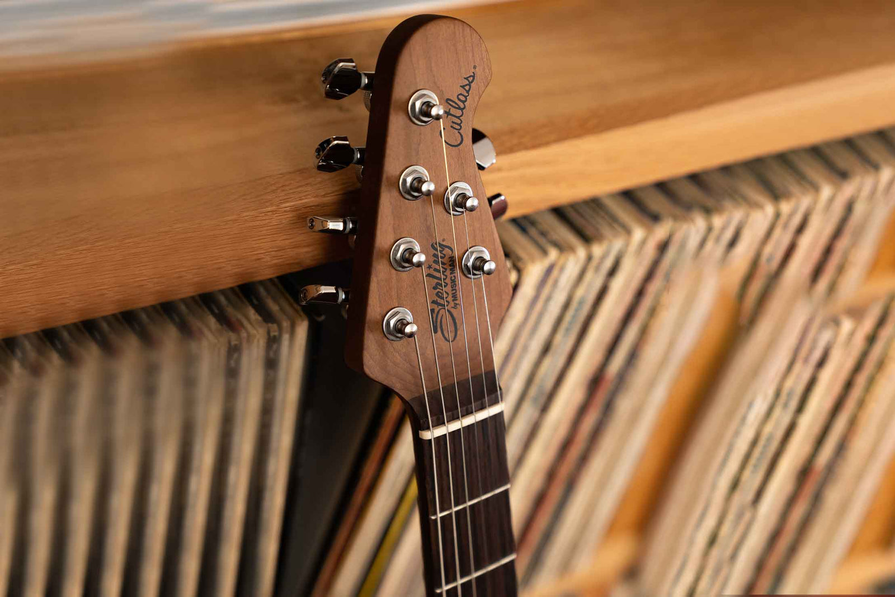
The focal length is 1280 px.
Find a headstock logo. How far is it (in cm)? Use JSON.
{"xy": [444, 290], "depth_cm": 60.5}
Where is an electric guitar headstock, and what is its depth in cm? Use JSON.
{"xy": [420, 211], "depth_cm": 58.3}
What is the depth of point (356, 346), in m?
0.588
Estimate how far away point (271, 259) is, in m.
0.575
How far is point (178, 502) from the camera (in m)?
0.623
